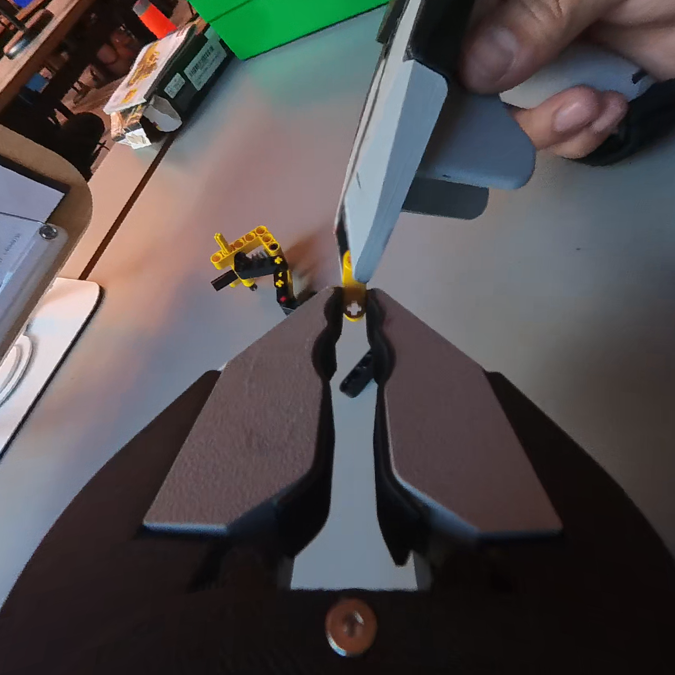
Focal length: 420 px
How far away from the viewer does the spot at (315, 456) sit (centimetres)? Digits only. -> 7.6
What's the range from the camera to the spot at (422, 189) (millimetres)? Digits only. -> 168
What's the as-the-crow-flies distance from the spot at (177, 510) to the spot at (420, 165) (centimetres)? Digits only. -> 11.6
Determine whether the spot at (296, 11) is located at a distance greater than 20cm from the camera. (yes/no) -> yes
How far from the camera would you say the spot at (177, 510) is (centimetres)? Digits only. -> 6.8
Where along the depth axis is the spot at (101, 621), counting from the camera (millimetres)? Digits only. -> 56
